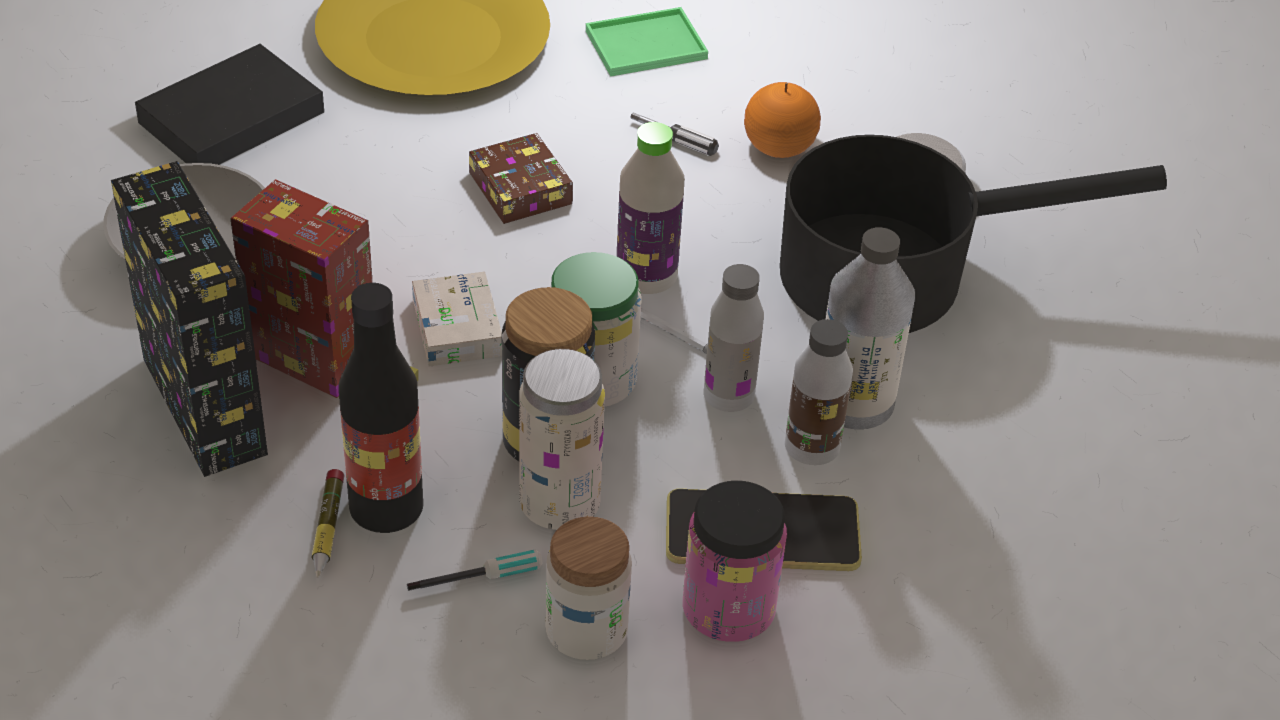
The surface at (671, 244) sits 5.9 feet from the camera.
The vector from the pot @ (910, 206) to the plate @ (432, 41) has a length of 1.7 feet.
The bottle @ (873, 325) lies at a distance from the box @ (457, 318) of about 1.2 feet.
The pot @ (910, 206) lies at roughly 6.3 feet from the camera.
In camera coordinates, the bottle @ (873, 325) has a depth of 5.4 feet.
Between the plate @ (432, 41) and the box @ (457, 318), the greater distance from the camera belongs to the plate.
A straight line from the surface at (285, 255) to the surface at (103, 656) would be 1.1 feet long.
